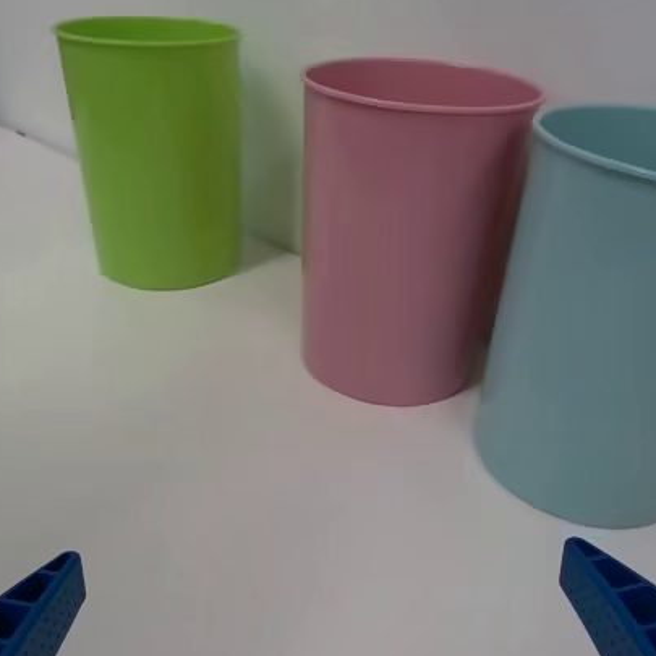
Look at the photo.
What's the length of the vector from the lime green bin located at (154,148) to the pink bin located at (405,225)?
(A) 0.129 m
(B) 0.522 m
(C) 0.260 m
(C)
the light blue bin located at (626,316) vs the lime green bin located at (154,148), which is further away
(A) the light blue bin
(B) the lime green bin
(B)
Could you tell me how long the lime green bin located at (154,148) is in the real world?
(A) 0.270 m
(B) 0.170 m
(A)
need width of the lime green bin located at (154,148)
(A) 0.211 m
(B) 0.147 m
(B)
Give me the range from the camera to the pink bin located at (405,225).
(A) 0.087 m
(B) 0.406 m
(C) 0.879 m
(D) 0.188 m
(B)
